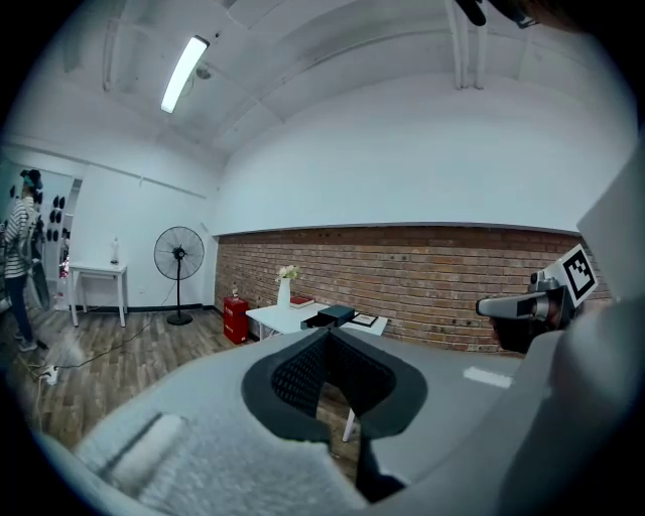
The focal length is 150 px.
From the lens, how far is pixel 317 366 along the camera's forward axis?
0.274 feet

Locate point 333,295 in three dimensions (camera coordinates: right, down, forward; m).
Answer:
(0.070, 0.344, 1.274)

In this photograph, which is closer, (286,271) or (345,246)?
(286,271)

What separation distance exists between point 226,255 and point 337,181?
2.257 metres

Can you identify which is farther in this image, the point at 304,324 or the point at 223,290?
the point at 223,290

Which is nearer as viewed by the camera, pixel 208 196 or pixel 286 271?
pixel 286 271

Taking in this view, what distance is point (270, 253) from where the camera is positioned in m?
1.737

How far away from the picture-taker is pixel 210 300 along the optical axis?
8.322 ft

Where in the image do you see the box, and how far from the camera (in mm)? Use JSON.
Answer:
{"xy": [334, 315], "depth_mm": 851}

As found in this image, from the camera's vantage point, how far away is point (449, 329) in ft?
2.611

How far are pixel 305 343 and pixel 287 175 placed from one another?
5.785ft

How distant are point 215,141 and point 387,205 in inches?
132.77

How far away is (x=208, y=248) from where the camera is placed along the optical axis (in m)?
2.535

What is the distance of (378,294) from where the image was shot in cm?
108.4

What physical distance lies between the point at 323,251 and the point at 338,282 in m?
0.314

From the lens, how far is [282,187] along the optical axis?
5.070 feet

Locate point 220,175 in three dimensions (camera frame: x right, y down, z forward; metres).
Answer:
(-2.185, -1.672, 2.588)

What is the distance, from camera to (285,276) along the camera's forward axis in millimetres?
1082
